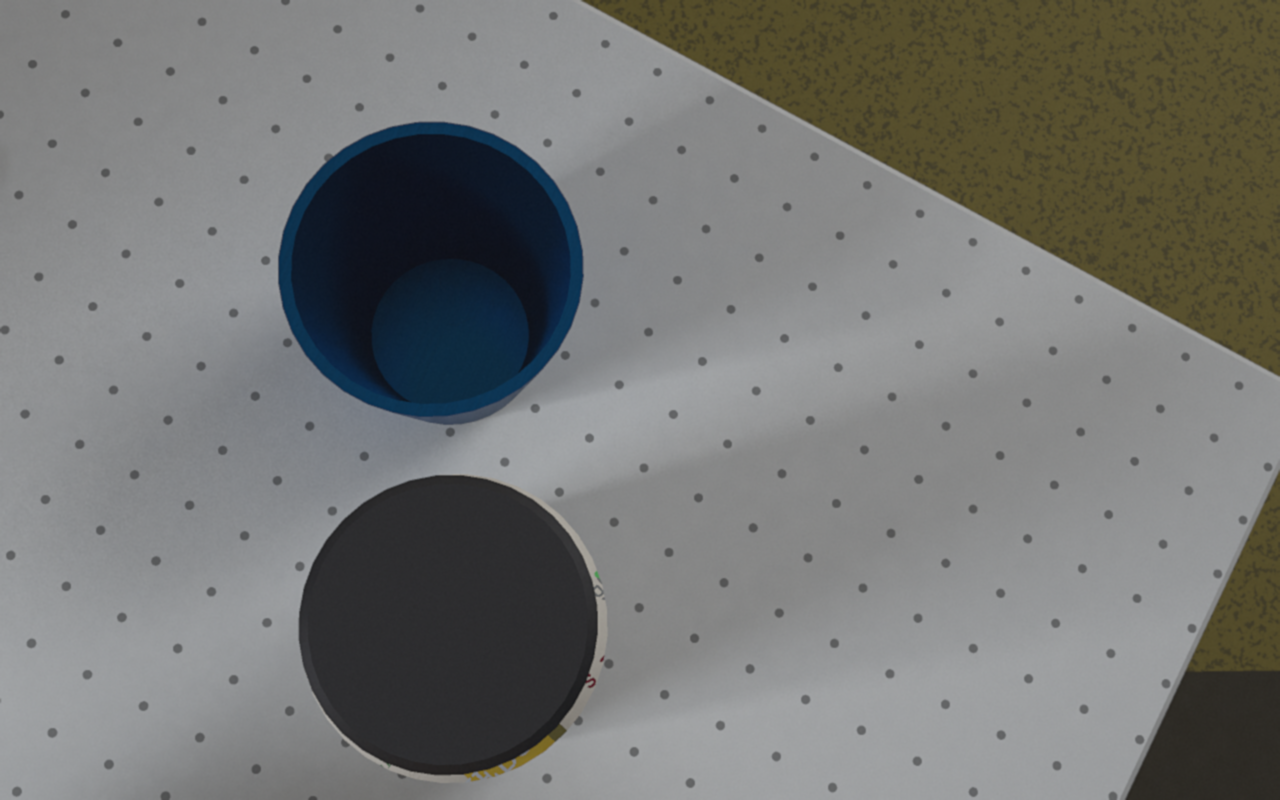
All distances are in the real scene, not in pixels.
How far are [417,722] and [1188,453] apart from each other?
255 millimetres

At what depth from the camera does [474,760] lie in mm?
295

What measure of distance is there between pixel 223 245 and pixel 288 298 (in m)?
0.091

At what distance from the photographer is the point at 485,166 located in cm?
38.8

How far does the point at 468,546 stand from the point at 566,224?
10.1cm

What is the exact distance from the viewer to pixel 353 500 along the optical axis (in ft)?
1.440

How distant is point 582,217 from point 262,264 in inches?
3.53

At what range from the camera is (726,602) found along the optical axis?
0.440m

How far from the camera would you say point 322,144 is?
45.5cm

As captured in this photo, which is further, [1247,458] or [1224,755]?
[1224,755]

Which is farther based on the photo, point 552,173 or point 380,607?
point 552,173

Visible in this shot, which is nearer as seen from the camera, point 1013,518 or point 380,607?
point 380,607

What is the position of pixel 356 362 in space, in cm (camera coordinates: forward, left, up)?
(41.0, 7.2, 0.9)

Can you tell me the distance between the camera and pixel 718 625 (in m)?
0.439

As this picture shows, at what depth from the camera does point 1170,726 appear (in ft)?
3.061

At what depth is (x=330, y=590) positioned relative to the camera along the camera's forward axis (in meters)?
0.298

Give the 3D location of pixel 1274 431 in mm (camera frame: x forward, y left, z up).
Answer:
(457, -179, -9)

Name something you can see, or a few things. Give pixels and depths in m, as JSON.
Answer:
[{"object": "jar", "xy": [452, 628], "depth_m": 0.298}]
